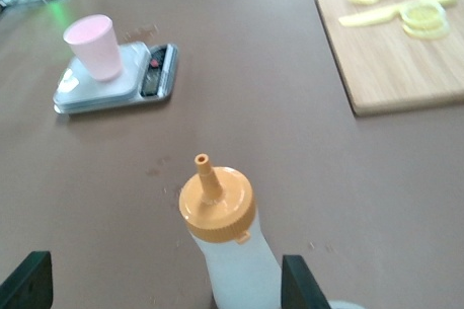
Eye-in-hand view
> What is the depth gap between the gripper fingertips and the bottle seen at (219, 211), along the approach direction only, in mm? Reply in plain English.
99mm along the approach axis.
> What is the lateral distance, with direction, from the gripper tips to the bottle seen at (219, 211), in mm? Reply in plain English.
From here, 27mm to the right.
